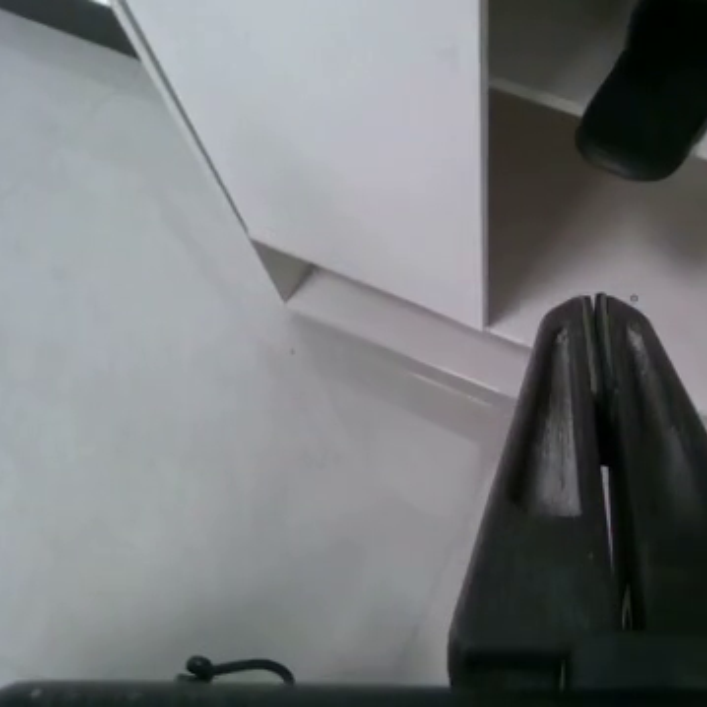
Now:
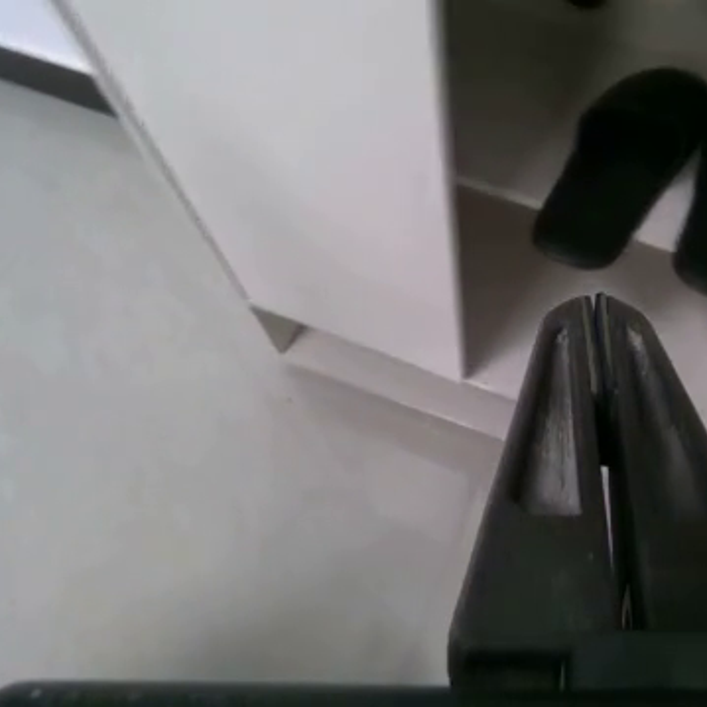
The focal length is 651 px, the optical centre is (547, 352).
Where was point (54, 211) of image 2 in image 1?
[50, 146]
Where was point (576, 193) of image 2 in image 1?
[626, 96]
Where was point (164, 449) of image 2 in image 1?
[154, 401]
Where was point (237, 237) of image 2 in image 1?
[234, 148]
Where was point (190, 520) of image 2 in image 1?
[178, 478]
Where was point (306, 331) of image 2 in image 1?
[314, 274]
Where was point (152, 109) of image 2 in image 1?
out of view
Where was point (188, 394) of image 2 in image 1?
[183, 343]
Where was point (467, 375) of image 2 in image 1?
[490, 322]
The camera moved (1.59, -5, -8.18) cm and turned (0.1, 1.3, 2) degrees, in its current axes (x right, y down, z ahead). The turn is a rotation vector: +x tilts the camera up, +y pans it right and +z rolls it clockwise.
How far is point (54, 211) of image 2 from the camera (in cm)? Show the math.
Same point in image 1: (50, 146)
Lens distortion: small
Without the rotation = (50, 146) rotated by (-0.1, -1.3, -2) degrees = (19, 162)
Parallax in y = 162 - 211 = -49 px
Pixels from centre = 162 - 352 = -190 px
Depth = (focal length * move down - pixels from centre * move ahead) / parallax = (651 * (-5) - (-190) * (-8.18)) / (-49) = (-3255 - 1554.2) / (-49) = -4809.2 / (-49) = 98.1 cm
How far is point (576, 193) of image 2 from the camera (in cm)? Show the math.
Same point in image 1: (626, 96)
Lens distortion: small
Without the rotation = (626, 96) rotated by (-0.1, -1.3, -2) degrees = (602, 96)
Parallax in y = 96 - 193 = -97 px
Pixels from centre = 96 - 352 = -256 px
Depth = (focal length * move down - pixels from centre * move ahead) / parallax = (651 * (-5) - (-256) * (-8.18)) / (-97) = (-3255 - 2094.08) / (-97) = -5349.08 / (-97) = 55.1 cm
